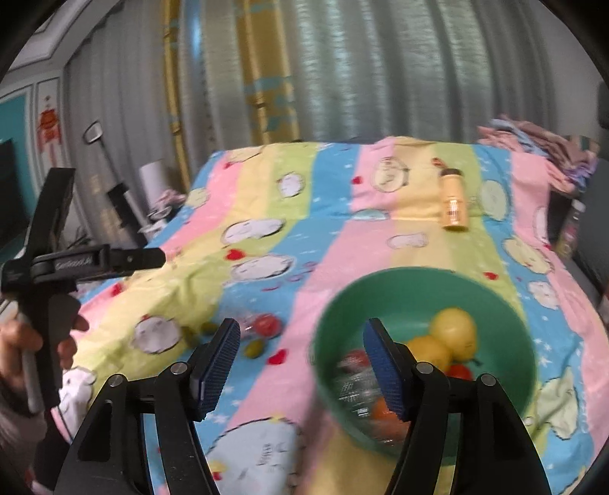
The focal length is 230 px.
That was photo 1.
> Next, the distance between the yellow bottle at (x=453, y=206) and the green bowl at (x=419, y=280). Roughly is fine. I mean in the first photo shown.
13 inches
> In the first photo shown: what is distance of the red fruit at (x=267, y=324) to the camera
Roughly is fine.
11 inches
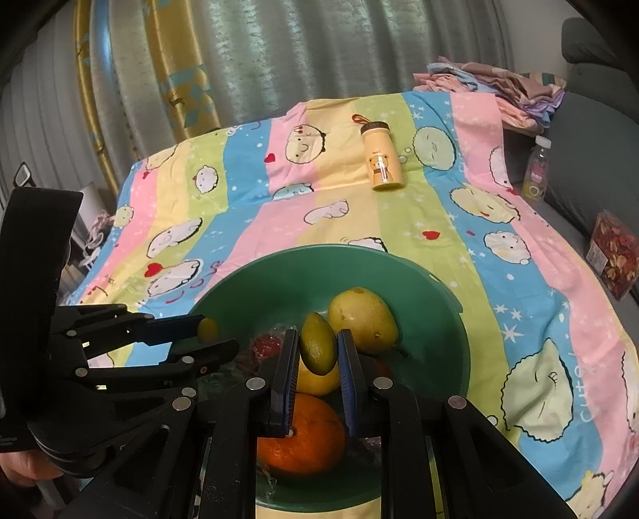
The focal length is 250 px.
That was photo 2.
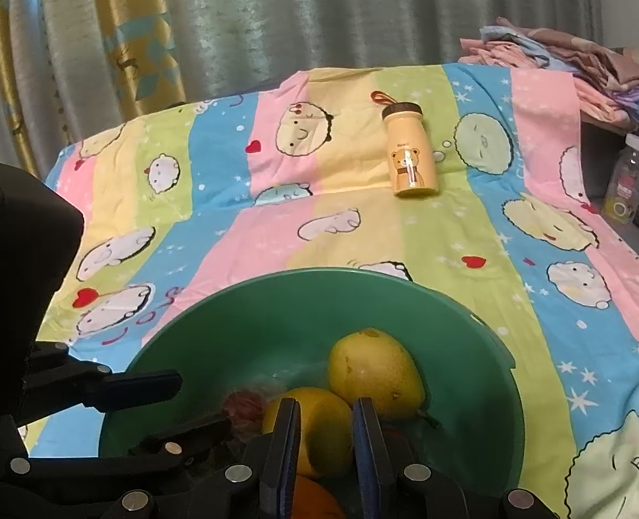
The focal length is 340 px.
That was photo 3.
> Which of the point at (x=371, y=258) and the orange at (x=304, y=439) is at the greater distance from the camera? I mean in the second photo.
The point at (x=371, y=258)
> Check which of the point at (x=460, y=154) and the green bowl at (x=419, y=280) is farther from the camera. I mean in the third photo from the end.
The point at (x=460, y=154)
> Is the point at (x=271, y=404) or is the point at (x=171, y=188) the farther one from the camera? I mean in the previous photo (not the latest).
The point at (x=171, y=188)
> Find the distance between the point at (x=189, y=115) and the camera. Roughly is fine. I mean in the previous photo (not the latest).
31 inches
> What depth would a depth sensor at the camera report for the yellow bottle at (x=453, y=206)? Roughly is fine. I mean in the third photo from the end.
17 inches
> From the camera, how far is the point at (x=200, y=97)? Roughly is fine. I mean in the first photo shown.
37 inches
